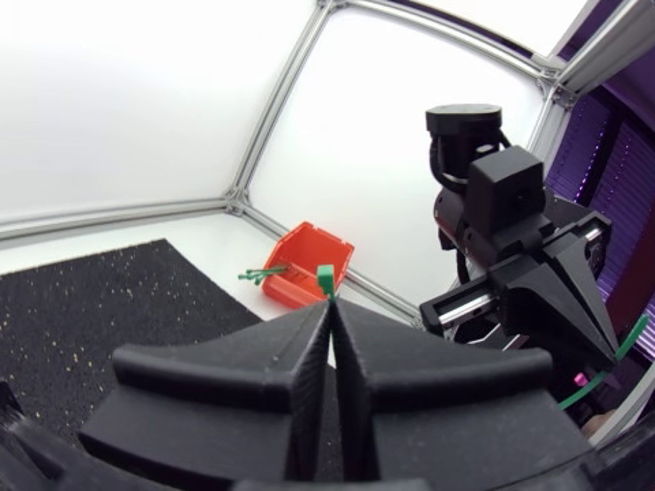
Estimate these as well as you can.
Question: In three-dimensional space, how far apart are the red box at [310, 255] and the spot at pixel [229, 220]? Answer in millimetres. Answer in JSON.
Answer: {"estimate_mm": 291}

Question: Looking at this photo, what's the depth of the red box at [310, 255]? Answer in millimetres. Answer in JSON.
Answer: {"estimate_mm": 770}

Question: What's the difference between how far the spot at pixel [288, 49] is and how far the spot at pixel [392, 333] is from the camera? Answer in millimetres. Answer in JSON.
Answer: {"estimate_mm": 714}

